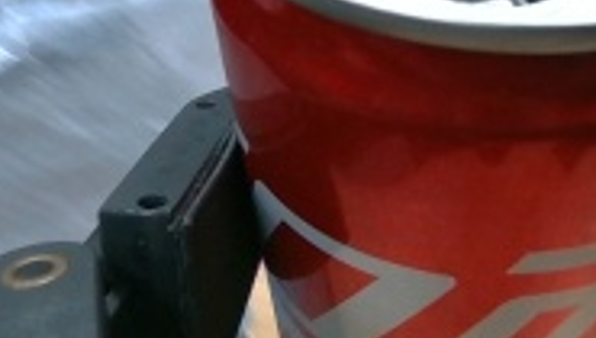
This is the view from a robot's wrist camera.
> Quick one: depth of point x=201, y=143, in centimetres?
8.7 centimetres
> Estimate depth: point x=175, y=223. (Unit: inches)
3.0 inches
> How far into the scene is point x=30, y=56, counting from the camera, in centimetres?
32.6 centimetres
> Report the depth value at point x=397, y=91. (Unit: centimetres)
5.6 centimetres
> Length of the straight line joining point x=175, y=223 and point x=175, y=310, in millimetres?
10 millimetres
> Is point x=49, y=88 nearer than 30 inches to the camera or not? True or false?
true
